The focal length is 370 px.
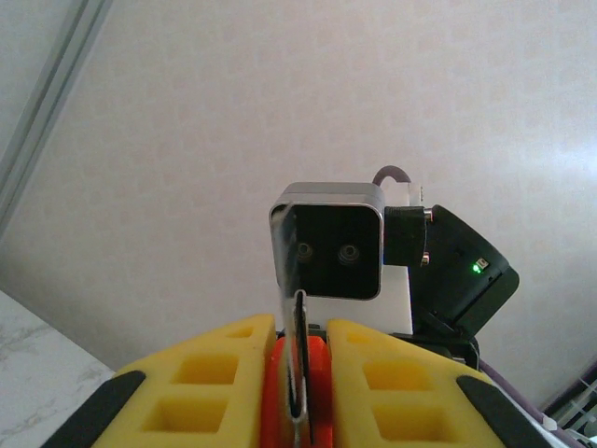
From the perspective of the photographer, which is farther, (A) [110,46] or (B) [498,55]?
(A) [110,46]

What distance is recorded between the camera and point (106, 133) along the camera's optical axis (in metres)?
0.644

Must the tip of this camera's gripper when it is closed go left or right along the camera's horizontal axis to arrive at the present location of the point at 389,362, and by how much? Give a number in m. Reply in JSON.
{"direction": "right", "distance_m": 0.017}

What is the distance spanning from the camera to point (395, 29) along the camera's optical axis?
56.2 cm

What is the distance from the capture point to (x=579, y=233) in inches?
23.13

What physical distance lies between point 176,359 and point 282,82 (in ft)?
1.904

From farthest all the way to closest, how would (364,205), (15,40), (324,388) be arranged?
(15,40)
(364,205)
(324,388)

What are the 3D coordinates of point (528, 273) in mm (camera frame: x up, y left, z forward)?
(-86, -385, 603)

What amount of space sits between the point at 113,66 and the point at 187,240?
1.063 ft

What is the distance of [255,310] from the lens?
662 millimetres

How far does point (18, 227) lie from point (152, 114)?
1.175 feet

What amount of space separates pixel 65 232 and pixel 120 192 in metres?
0.144

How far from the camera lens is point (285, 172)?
615mm

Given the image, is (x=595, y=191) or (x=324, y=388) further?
(x=595, y=191)

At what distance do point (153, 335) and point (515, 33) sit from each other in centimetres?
80.3

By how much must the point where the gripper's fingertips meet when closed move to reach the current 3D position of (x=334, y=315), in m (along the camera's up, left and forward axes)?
(-0.020, -0.019, 0.102)

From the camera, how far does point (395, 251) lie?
0.151 metres

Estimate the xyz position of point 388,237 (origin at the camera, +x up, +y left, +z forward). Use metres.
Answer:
(-0.006, -0.037, 0.149)

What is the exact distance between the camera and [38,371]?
1.877ft

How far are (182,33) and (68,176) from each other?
0.334 meters

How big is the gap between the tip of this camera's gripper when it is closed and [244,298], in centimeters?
58.4

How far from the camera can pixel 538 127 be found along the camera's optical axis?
22.28 inches

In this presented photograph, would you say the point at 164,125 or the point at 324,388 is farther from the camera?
the point at 164,125

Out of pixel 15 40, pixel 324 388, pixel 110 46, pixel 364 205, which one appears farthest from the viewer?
pixel 110 46

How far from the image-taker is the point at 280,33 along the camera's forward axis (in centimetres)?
57.9

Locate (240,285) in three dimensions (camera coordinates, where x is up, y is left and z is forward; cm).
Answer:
(-11.3, 10.3, 65.7)

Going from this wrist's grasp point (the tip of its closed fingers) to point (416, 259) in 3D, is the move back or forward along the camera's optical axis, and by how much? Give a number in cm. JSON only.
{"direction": "forward", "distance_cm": 5.7}
